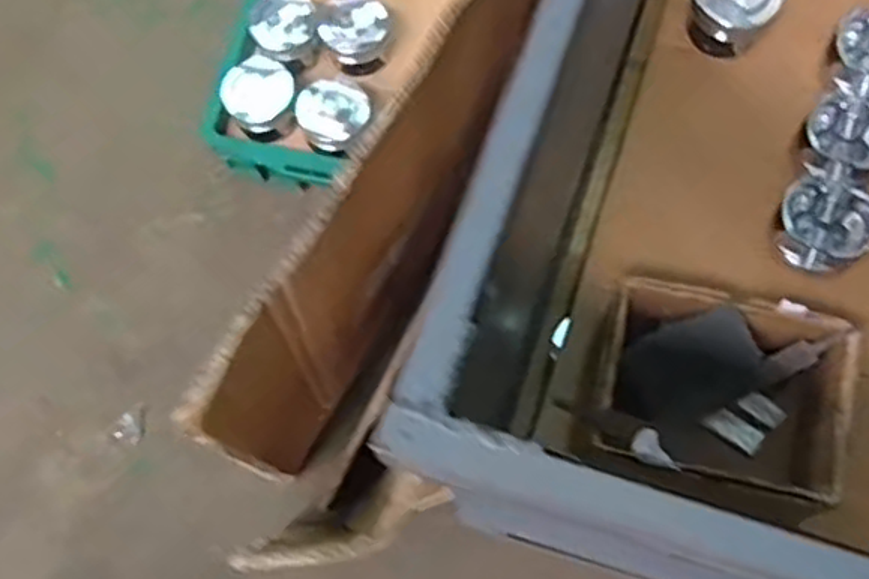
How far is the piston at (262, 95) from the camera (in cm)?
103.0
